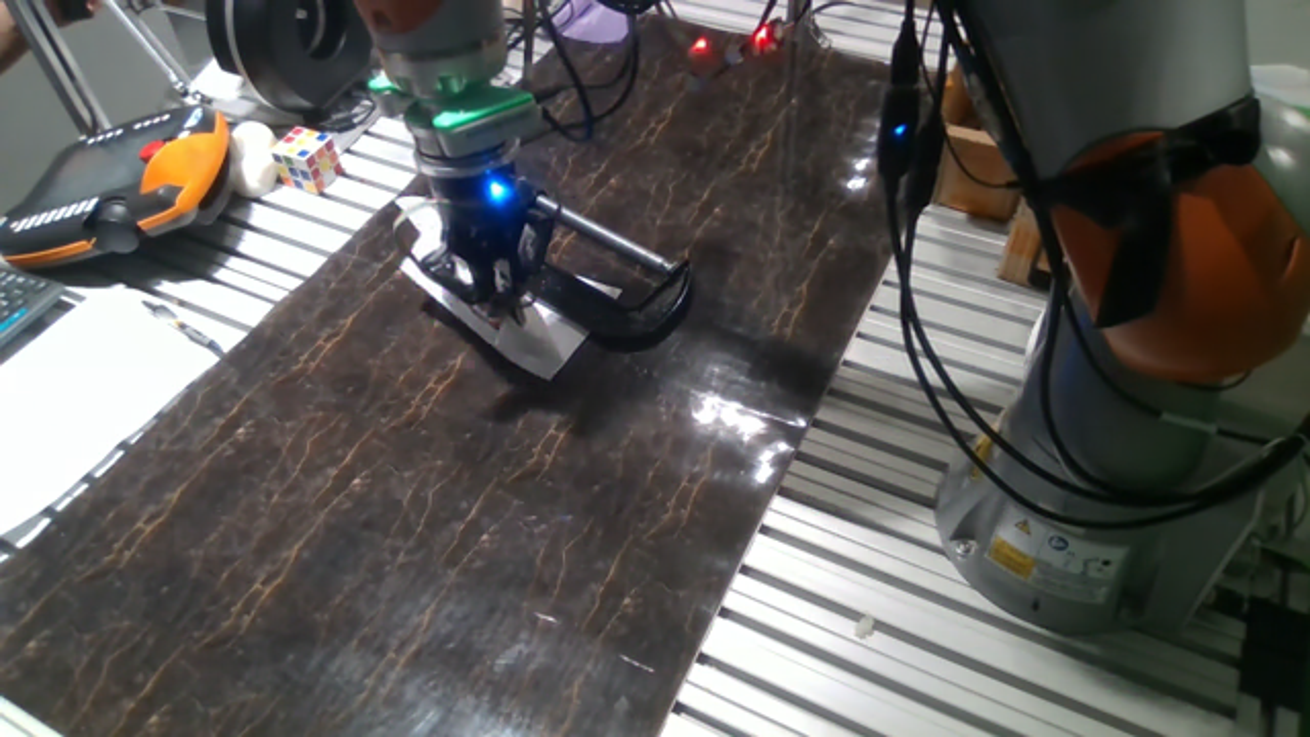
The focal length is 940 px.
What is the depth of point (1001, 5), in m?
0.47
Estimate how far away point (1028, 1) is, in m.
0.46
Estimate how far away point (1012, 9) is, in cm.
47.0
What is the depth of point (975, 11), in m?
0.50
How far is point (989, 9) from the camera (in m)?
0.48
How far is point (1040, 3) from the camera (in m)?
0.46
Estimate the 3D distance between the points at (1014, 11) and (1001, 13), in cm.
0.8
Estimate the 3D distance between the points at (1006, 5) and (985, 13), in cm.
1.8
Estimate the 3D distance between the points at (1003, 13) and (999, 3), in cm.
0.6
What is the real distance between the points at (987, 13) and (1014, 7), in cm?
2.0
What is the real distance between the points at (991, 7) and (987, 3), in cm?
0.3
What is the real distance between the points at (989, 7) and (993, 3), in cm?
0.5
